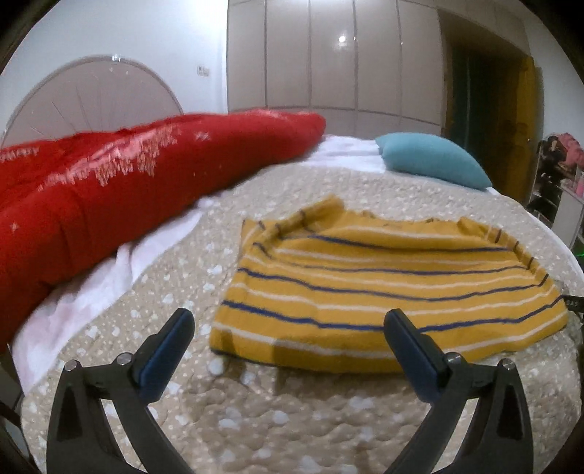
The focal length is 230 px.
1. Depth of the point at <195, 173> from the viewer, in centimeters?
36.2 cm
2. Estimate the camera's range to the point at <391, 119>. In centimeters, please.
158.7 cm
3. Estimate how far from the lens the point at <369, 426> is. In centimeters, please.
10.5 cm
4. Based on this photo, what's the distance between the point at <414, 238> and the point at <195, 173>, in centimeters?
35.7 cm
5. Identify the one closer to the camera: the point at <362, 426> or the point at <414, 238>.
the point at <362, 426>
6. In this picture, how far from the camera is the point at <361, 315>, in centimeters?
15.8 cm
